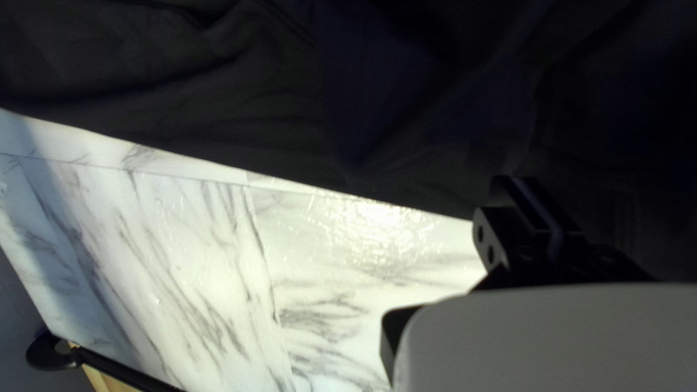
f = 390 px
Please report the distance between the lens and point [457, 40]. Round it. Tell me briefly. The scene depth at point [457, 40] is 0.17 meters.
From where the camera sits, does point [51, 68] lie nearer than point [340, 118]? Nope
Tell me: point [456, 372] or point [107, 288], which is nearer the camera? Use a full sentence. From the camera's viewpoint, the closer of point [456, 372] and point [107, 288] is point [456, 372].
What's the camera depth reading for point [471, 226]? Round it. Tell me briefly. The image puts point [471, 226] at a depth of 0.22 meters.
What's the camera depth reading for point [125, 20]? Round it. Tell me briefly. Point [125, 20] appears at a camera distance of 0.25 meters.
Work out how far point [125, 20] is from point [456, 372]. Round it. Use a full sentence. Measured in 3D, the distance from point [125, 20] to point [456, 372] is 0.29 meters.
